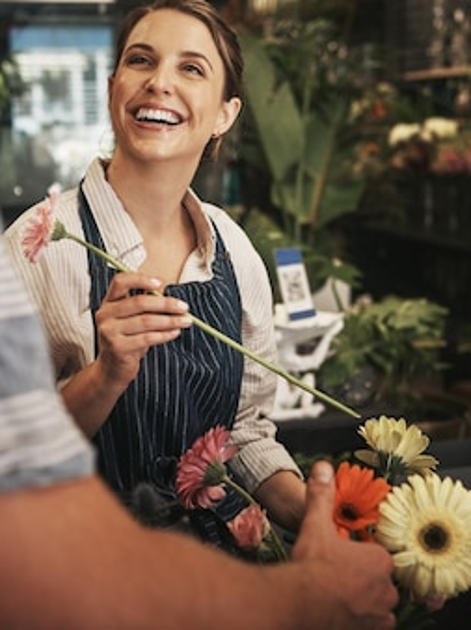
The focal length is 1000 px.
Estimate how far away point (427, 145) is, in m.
4.760
